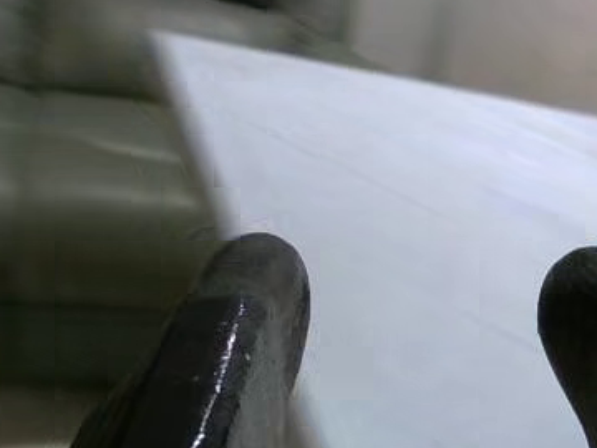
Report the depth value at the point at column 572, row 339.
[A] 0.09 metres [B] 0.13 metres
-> [A] 0.09 metres
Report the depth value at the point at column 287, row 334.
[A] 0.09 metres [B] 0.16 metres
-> [A] 0.09 metres
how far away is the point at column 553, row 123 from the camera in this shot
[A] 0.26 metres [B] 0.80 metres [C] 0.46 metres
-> [B] 0.80 metres
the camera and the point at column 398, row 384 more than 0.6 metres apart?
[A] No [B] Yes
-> [A] No
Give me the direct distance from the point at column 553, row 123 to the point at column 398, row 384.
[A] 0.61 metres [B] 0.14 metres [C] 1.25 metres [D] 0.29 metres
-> [A] 0.61 metres
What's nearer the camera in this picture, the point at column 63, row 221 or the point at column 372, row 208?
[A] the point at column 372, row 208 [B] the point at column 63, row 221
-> [A] the point at column 372, row 208
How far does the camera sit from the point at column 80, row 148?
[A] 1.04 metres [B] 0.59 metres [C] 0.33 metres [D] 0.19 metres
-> [A] 1.04 metres
